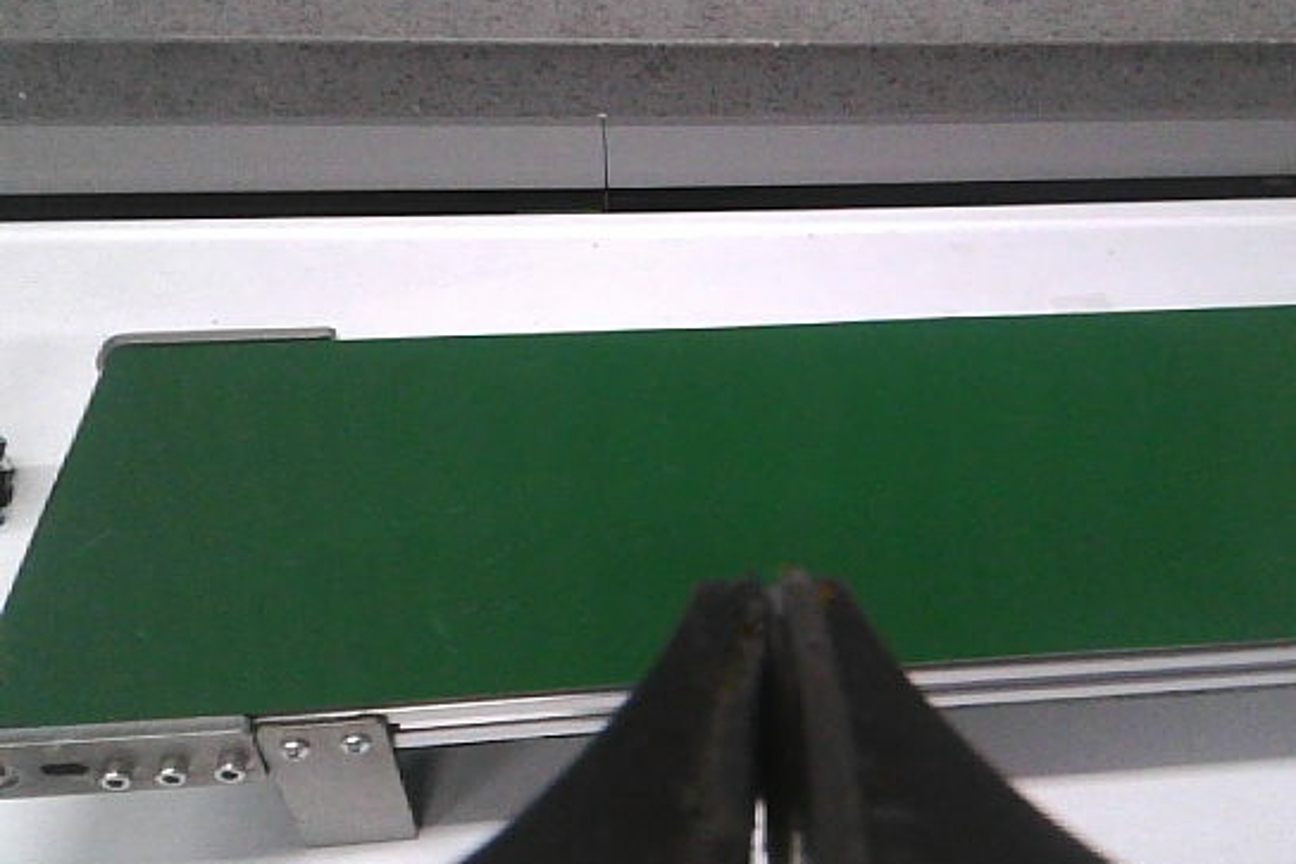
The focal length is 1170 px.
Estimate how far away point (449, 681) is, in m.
0.322
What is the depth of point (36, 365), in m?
0.493
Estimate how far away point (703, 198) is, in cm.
60.5
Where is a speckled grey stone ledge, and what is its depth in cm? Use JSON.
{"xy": [60, 84], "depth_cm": 51.4}
